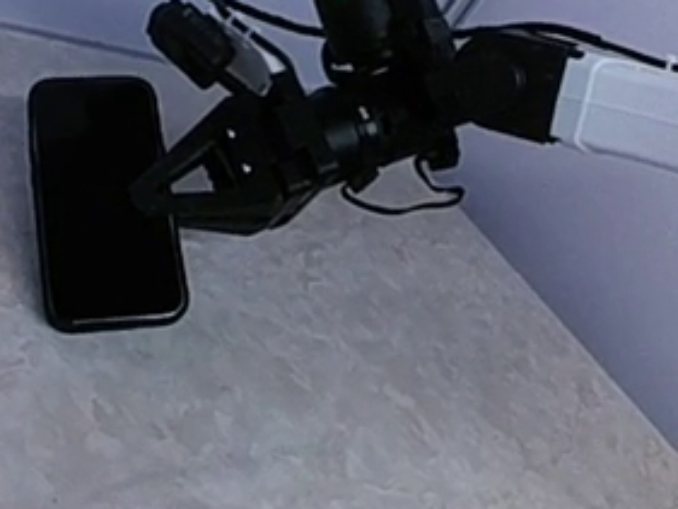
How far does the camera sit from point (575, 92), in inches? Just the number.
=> 17.9
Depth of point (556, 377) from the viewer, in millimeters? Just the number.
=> 718
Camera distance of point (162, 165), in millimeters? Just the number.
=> 450
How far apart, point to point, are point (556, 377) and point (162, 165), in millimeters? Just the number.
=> 418
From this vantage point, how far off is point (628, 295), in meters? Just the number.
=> 0.861
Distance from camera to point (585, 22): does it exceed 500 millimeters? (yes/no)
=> Yes.
